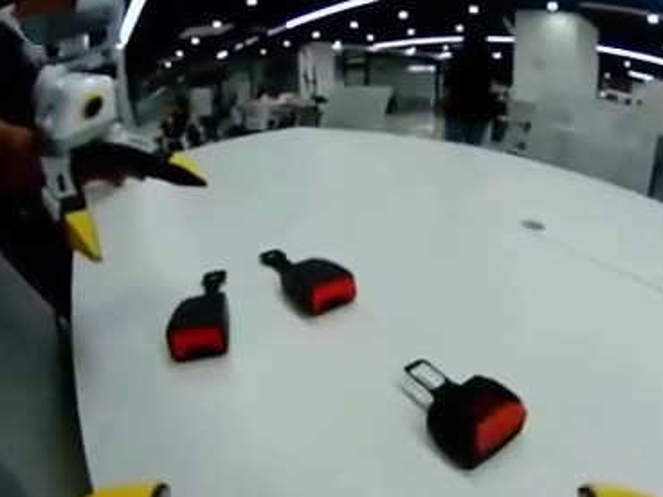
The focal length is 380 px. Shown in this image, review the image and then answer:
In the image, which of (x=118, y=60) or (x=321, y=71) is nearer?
(x=118, y=60)

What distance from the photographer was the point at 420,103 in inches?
219.54

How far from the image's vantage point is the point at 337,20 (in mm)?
5401

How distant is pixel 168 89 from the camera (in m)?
5.267

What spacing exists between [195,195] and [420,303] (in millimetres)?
603

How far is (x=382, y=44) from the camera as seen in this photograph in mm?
5450

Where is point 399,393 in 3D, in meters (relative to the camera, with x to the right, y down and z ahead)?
(0.045, 0.097, 0.241)

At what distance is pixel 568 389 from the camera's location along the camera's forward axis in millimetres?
226

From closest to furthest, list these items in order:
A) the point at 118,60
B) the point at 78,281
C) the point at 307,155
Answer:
the point at 78,281, the point at 307,155, the point at 118,60

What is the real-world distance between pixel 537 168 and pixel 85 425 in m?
1.113

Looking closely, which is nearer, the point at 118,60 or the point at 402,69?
the point at 118,60

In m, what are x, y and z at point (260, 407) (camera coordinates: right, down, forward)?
(-0.049, 0.105, 0.236)

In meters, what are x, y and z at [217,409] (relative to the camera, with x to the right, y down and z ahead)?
(-0.080, 0.107, 0.236)

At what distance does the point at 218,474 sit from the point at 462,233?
0.424 m

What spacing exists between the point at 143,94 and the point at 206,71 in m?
1.043

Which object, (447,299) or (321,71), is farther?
(321,71)

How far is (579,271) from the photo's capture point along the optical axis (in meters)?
0.394

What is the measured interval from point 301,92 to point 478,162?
5466 millimetres

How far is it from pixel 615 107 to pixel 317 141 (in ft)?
3.388

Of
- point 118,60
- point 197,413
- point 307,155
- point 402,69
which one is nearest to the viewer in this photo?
point 197,413

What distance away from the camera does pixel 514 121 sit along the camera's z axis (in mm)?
3056

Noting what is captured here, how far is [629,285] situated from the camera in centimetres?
36.1

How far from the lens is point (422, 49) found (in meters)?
5.284
